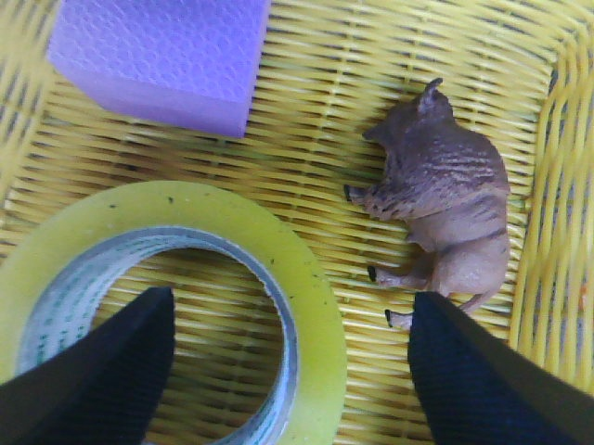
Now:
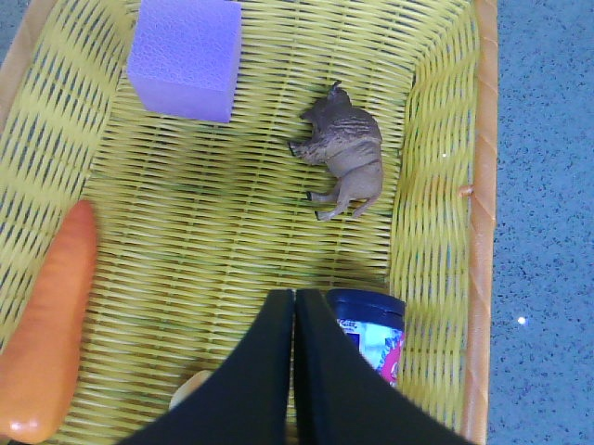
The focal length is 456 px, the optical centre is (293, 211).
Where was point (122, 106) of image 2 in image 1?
[65, 100]
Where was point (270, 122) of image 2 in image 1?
[311, 140]
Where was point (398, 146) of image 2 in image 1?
[523, 193]
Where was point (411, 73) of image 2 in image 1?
[548, 67]
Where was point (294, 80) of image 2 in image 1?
[354, 67]
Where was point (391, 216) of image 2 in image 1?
[509, 315]
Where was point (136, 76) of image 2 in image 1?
[70, 65]
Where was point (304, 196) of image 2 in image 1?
[364, 271]
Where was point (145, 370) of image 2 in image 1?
out of view
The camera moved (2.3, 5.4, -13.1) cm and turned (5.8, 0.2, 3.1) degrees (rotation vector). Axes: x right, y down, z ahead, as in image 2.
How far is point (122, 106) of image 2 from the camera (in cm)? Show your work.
Match in image 1: (65, 100)
Lens distortion: small
Without the rotation = (65, 100) rotated by (-5.8, -0.2, -3.1) degrees = (63, 160)
Disparity in x = 63 - 122 = -59 px
Pixels from centre = 63 - 293 = -230 px
Depth = (focal length * move right - pixels from centre * move ahead) / disparity = (456 * 2.3 - (-230) * (-13.1)) / (-59) = (1048.8 - 3013) / (-59) = -1964.2 / (-59) = 33.3 cm
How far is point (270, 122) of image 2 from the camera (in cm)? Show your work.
Match in image 1: (311, 140)
Lens distortion: small
Without the rotation = (311, 140) rotated by (-5.8, -0.2, -3.1) degrees = (307, 186)
Disparity in y = 186 - 122 = 64 px
Pixels from centre = 186 - 211 = -25 px
Depth = (focal length * move down - pixels from centre * move ahead) / disparity = (456 * 5.4 - (-25) * (-13.1)) / 64 = (2462.4 - 327.5) / 64 = 2134.9 / 64 = 33.4 cm
